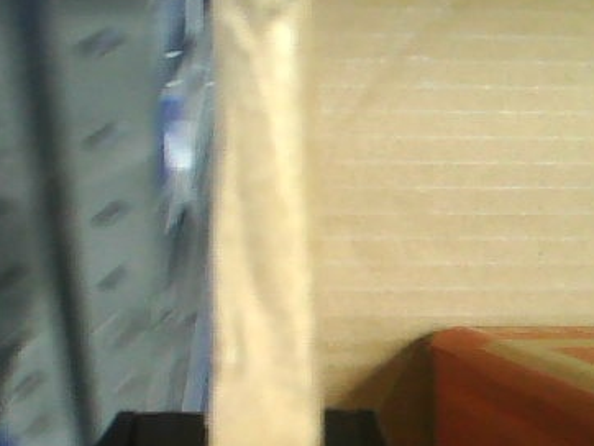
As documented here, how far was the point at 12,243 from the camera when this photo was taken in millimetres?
406

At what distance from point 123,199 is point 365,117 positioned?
0.498 ft

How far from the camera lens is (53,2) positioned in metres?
0.334

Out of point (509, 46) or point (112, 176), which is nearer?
point (509, 46)

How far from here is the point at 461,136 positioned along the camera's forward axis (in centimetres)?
26.5

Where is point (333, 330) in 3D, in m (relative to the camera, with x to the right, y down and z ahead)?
(0.012, 0.036, 0.273)

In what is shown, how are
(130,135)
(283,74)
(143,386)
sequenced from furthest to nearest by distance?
(143,386) → (130,135) → (283,74)

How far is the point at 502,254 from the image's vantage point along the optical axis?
269 mm

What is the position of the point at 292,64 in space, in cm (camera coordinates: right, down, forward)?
(0.0, -1.5, 7.8)

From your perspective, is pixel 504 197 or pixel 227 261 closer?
pixel 227 261

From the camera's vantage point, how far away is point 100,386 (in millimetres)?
454

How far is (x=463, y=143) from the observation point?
26.5 cm

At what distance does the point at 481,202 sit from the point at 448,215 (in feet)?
0.037

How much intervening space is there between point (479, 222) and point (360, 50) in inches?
2.66

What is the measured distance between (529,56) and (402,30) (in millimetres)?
41

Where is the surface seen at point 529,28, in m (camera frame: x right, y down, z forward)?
(0.073, -0.062, 0.267)

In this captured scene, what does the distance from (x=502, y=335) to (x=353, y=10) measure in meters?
0.112

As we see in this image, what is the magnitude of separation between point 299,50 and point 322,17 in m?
0.196

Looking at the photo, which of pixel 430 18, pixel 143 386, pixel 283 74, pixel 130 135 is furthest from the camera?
pixel 143 386

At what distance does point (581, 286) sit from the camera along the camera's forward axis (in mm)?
273

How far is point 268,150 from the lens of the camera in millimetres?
79

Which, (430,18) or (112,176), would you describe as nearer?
(430,18)

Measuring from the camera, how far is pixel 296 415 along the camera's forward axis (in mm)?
78
